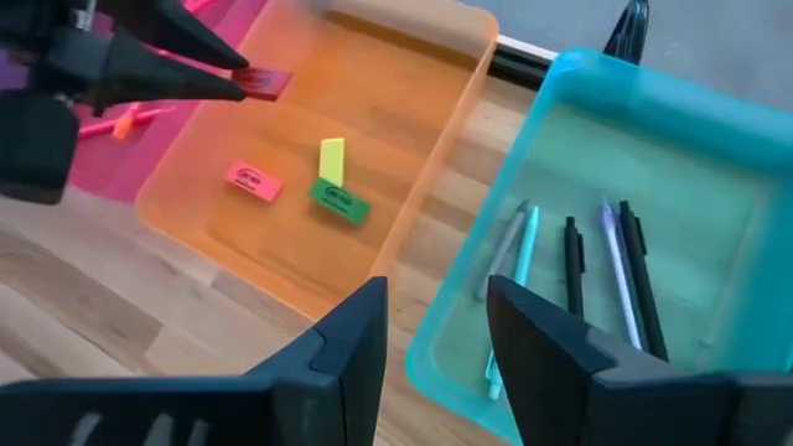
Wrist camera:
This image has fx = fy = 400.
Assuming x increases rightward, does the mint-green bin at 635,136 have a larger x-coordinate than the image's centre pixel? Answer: yes
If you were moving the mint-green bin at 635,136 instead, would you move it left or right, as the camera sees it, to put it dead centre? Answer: left
